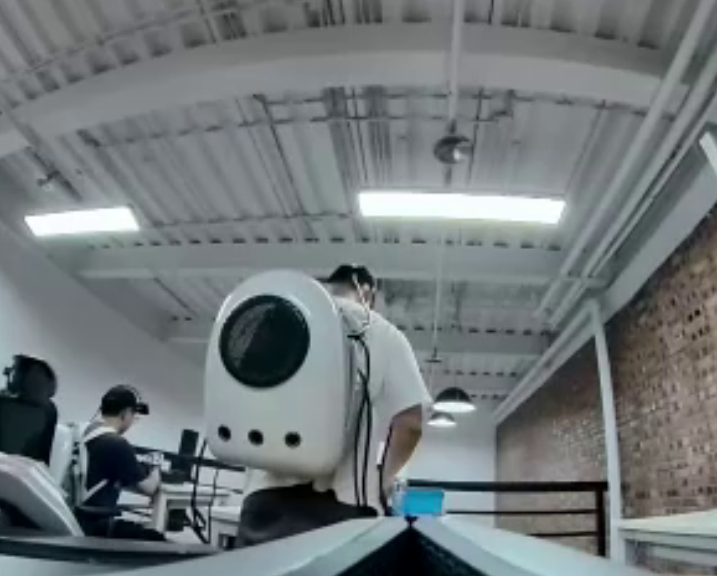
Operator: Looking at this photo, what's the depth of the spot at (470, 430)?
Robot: approx. 5939 millimeters
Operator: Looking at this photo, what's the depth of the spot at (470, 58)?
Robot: approx. 1667 millimeters
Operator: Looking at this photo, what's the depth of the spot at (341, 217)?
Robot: approx. 3182 millimeters
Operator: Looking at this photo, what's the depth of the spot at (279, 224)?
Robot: approx. 3331 millimeters
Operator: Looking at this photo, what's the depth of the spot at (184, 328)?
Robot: approx. 4971 millimeters
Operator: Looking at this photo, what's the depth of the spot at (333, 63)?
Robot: approx. 1800 millimeters
